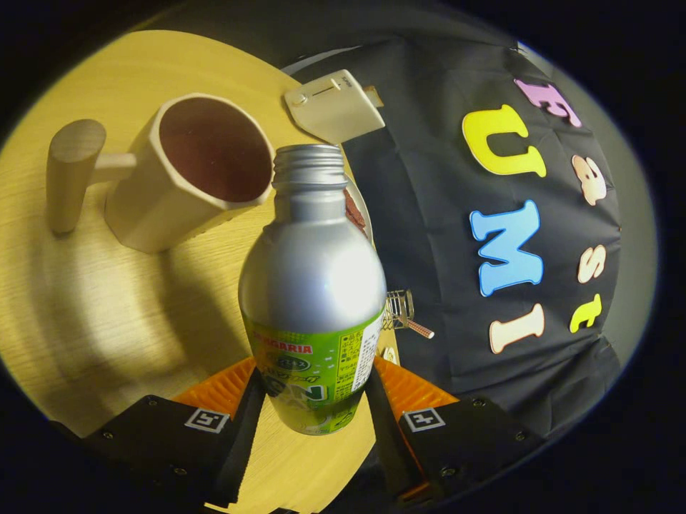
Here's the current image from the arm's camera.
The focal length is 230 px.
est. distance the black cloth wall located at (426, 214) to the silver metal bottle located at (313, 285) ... 734 mm
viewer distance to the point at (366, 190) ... 769 mm
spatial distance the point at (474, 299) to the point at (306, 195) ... 825 mm
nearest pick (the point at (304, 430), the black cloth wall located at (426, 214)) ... the point at (304, 430)
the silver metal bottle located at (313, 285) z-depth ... 76 mm
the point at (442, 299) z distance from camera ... 760 mm
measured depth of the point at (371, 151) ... 733 mm
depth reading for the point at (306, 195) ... 79 mm
